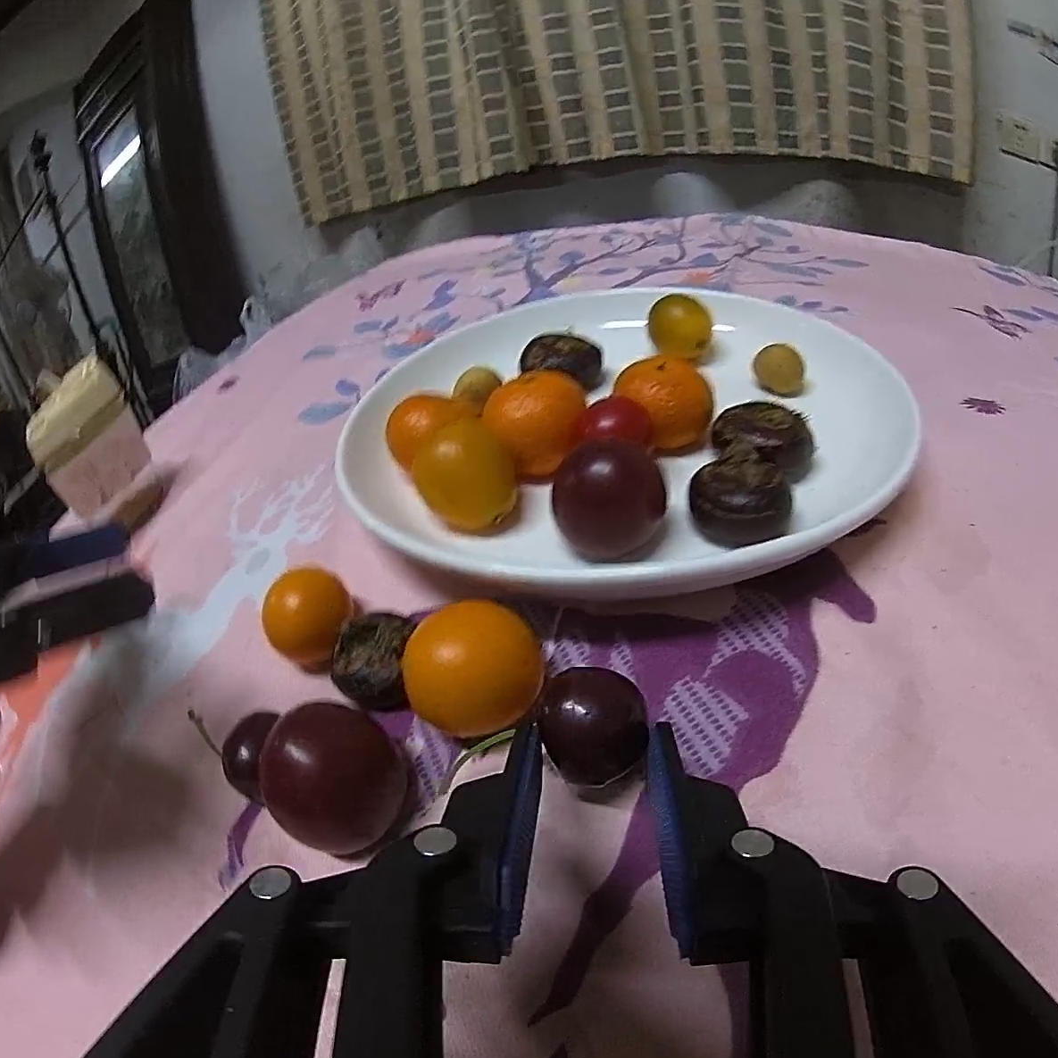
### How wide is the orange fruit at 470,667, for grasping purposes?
roughly 3.8 cm

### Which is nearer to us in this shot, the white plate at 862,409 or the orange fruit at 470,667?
the orange fruit

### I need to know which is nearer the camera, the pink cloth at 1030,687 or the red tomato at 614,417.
the pink cloth

